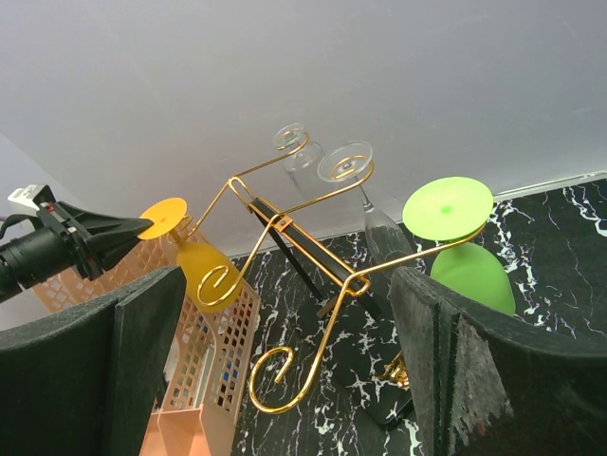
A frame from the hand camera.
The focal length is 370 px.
**Depth of point column 456, row 206 from the viewer?
(1) 18.2 centimetres
(2) 99.2 centimetres
(3) 56.3 centimetres
(4) 32.0 centimetres**
4

**Depth of point column 429, row 215 from the viewer?
(1) 90.5 centimetres
(2) 54.4 centimetres
(3) 32.7 centimetres
(4) 19.7 centimetres**
3

**Depth of point column 229, row 357 from the viewer?
(1) 29.9 centimetres
(2) 136.8 centimetres
(3) 64.0 centimetres**
3

**Depth of point column 206, row 41 from the viewer?
(1) 41.3 centimetres
(2) 59.9 centimetres**
2

**Depth of point column 557, row 50 from the viewer?
(1) 95.5 centimetres
(2) 175.2 centimetres
(3) 52.0 centimetres**
3

**Depth of point column 516, row 344 from the viewer?
(1) 9.9 centimetres
(2) 21.6 centimetres
(3) 6.7 centimetres
(4) 14.6 centimetres**
3

